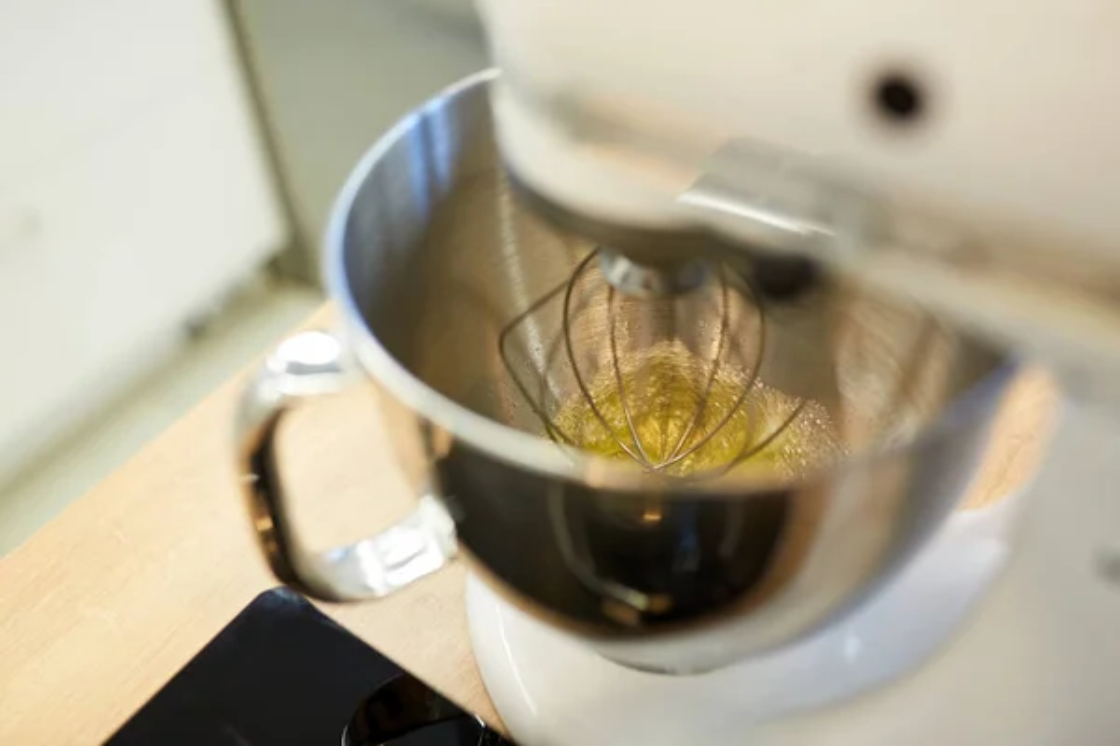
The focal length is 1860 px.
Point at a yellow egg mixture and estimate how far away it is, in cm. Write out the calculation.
Pixel: (695, 418)
Endpoints: (564, 403), (837, 437)
Size in the image = √((837 - 564)² + (437 - 403)²) = 275 px
True size ≈ 10.5 cm
Depth = focal length · true size / size in the image = 1860 · 10.5 / 275 = 71.0 cm
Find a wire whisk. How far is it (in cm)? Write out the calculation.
Pixel: (648, 373)
Endpoints: (499, 336), (801, 411)
Size in the image = √((801 - 499)² + (411 - 336)²) = 311 px
True size ≈ 11.7 cm
Depth = focal length · true size / size in the image = 1860 · 11.7 / 311 = 70.0 cm
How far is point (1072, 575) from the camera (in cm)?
55.3
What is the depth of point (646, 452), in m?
0.717
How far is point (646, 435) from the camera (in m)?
0.719
